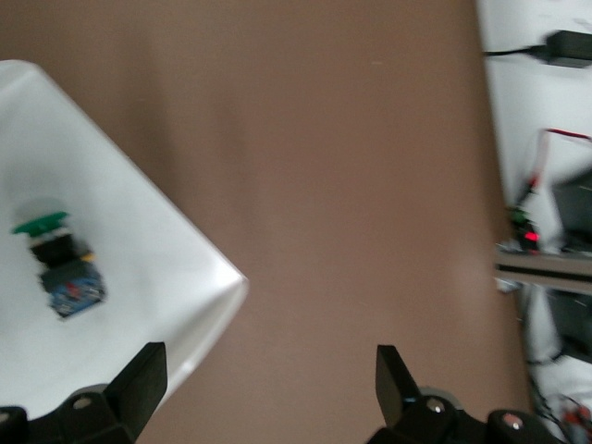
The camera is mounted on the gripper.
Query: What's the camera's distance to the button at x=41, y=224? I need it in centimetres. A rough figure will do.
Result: 32
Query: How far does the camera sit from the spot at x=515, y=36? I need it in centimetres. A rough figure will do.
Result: 56
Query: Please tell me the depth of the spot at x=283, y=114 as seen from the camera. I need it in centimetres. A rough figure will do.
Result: 43
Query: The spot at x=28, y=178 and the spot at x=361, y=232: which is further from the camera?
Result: spot at x=361, y=232
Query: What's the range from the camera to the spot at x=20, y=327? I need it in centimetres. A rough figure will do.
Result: 32
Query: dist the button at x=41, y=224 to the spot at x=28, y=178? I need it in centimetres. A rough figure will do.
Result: 5
